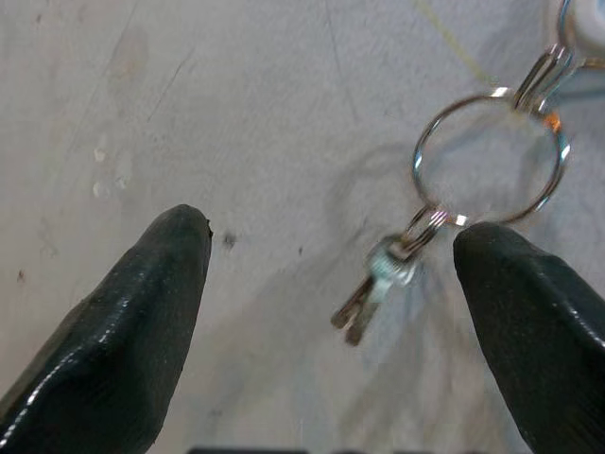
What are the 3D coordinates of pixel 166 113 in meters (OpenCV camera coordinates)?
(-0.085, -0.069, 0.239)

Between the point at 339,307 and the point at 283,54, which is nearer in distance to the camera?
the point at 339,307

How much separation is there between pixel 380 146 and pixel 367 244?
38mm

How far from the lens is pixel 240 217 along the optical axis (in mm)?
188

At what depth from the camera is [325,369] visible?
151mm

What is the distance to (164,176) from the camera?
23.1 cm

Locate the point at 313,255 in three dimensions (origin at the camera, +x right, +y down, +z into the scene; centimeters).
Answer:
(0.5, 1.3, 16.0)

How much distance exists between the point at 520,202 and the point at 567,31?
0.05m

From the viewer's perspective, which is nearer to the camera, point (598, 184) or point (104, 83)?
point (598, 184)

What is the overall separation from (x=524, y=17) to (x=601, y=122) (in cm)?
4.3

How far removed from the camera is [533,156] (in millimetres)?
116

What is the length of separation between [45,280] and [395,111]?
311mm

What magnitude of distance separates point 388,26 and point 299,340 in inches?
5.25

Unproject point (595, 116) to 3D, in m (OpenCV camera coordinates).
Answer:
(0.084, -0.031, 0.108)

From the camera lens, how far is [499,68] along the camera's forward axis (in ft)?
0.41

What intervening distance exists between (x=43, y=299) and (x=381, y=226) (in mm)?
300

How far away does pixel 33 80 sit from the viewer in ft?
1.29

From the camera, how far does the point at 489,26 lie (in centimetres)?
13.0

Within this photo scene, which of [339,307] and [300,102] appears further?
[300,102]

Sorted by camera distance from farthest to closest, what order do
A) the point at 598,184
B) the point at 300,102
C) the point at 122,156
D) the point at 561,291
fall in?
the point at 122,156, the point at 300,102, the point at 598,184, the point at 561,291

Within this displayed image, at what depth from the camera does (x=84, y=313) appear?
6.2 cm

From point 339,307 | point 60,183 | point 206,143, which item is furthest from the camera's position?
point 60,183

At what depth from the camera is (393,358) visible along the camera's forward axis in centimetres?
13.5
